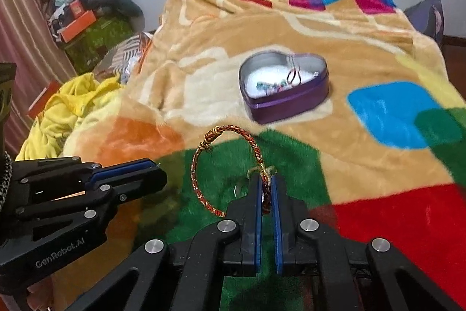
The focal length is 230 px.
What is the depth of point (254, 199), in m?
0.096
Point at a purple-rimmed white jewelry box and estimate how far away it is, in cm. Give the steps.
Location: (282, 105)
Edges: (241, 92), (327, 73)
Apparent span = sqrt((327 - 241)^2 + (92 - 73)^2) = 88 px
Real span ≈ 9.0 cm
Depth = focal length * real span / apparent span = 230 * 9.0 / 88 = 23.5 cm
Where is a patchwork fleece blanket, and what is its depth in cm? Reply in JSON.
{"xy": [394, 159], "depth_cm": 16.0}
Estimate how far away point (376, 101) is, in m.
0.218
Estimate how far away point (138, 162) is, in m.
0.150
